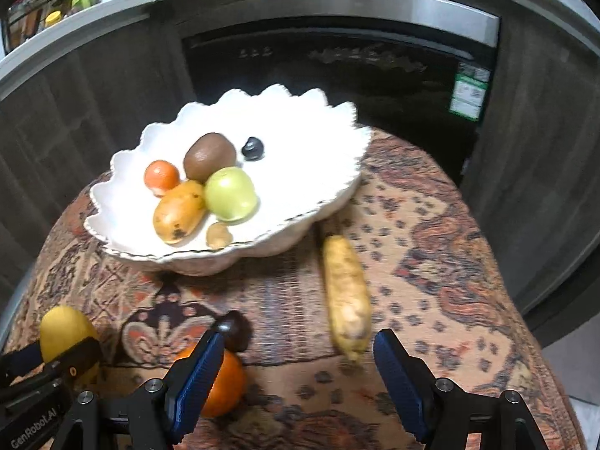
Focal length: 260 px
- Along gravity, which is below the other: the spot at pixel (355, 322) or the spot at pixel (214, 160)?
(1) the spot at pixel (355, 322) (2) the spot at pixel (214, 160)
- 1
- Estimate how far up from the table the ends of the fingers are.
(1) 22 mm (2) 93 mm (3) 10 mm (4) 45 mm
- 4
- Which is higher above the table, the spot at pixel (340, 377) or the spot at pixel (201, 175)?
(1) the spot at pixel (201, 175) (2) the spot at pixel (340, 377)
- 1
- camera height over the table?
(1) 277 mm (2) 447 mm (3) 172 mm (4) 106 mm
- 3
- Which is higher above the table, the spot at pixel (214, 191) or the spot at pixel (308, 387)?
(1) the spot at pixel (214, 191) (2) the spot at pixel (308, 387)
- 1
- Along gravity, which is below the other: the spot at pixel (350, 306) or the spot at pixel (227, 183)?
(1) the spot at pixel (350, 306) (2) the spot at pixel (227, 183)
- 1
